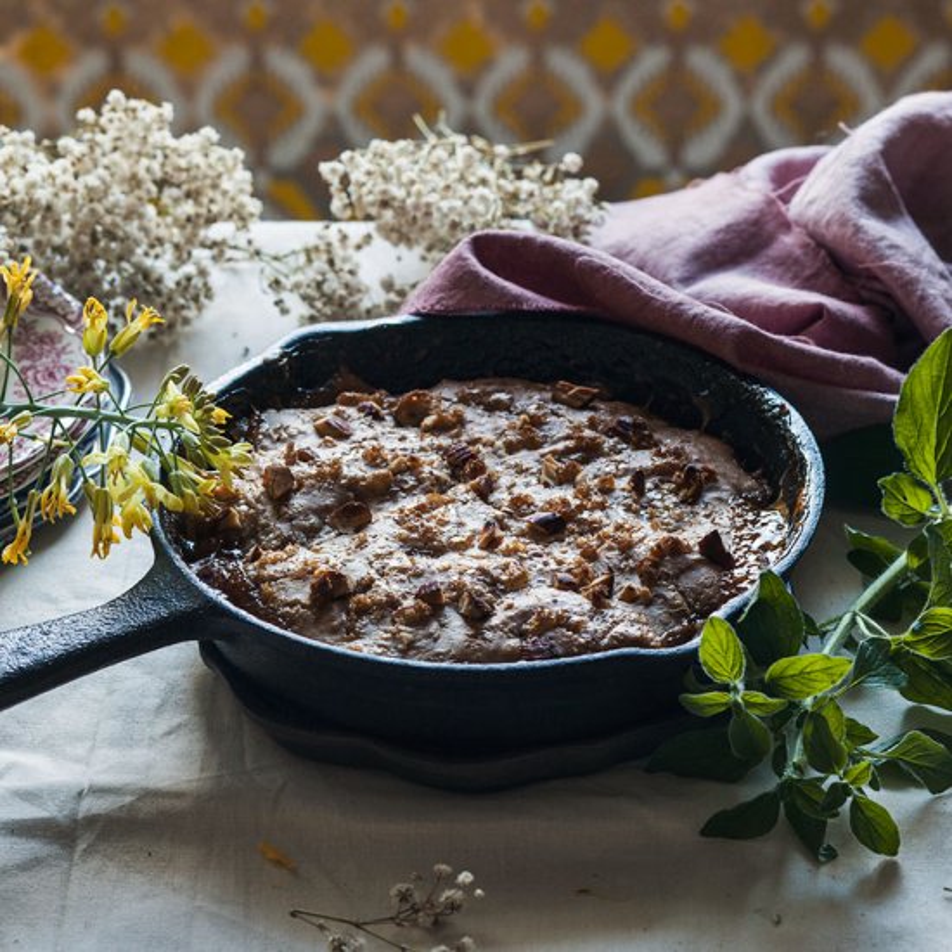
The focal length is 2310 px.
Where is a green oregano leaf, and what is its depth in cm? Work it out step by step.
Position in the image: (700, 757)
Opposite edges: (653, 753), (752, 764)
Apparent size = sqrt((752 - 653)^2 + (764 - 753)^2) = 100 px
Actual size ≈ 3.6 cm
Distance = focal length * actual size / apparent size = 2310 * 3.6 / 100 = 83.2 cm
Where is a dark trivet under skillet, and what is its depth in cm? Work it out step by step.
Position in the image: (435, 760)
Opposite edges: (203, 660), (684, 726)
Apparent size = sqrt((684 - 203)^2 + (726 - 660)^2) = 486 px
Actual size ≈ 18.0 cm
Distance = focal length * actual size / apparent size = 2310 * 18.0 / 486 = 85.6 cm
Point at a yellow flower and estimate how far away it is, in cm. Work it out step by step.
Position in the image: (102, 521)
Opposite edges: (99, 487), (104, 558)
Apparent size = sqrt((104 - 99)^2 + (558 - 487)^2) = 71 px
Actual size ≈ 2.5 cm
Distance = focal length * actual size / apparent size = 2310 * 2.5 / 71 = 81.3 cm
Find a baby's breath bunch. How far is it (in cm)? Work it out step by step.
Position in the image: (424, 213)
Opposite edges: (265, 269), (580, 158)
Apparent size = sqrt((580 - 265)^2 + (269 - 158)^2) = 334 px
Actual size ≈ 17.0 cm
Distance = focal length * actual size / apparent size = 2310 * 17.0 / 334 = 117.6 cm
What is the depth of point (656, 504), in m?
0.948
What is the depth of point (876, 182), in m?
1.097
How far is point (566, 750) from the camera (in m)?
0.850
